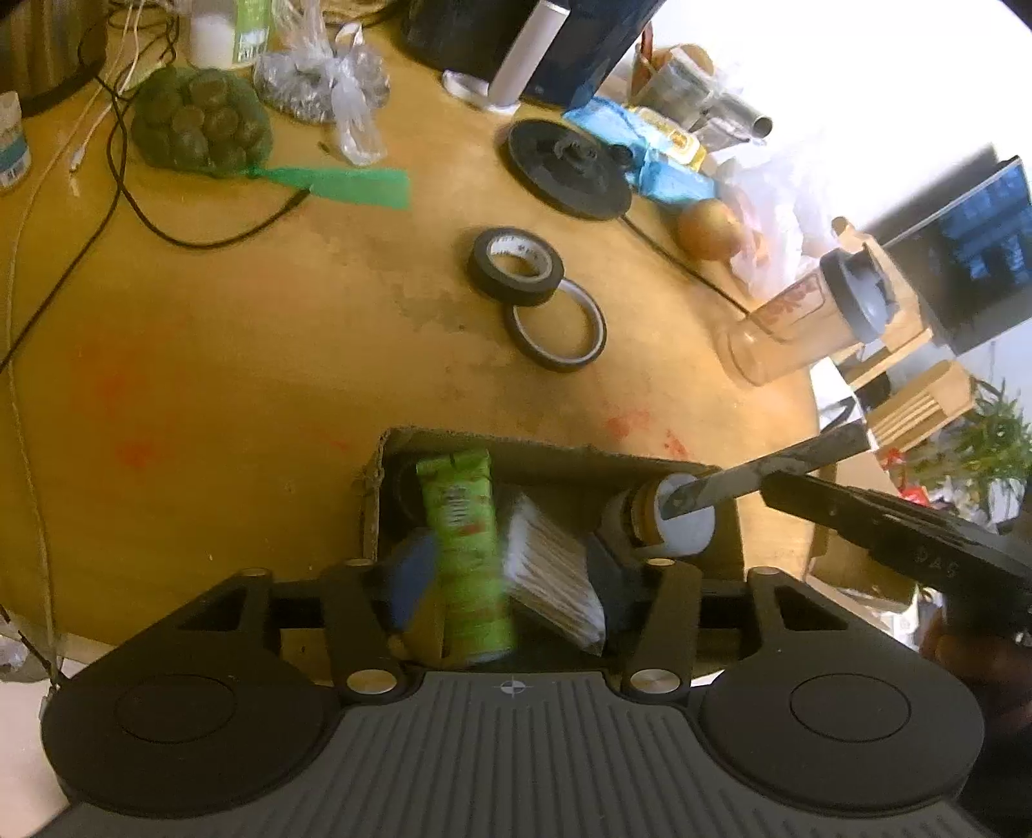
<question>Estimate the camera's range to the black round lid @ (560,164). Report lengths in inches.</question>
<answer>17 in from the camera.</answer>
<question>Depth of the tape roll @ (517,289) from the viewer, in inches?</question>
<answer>Looks like 13 in.</answer>
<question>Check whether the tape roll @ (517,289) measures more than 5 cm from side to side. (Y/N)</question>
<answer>Y</answer>
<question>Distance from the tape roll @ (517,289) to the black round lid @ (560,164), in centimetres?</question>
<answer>19 cm</answer>
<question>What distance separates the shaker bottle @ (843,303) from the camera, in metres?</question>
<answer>I'd say 0.33 m.</answer>
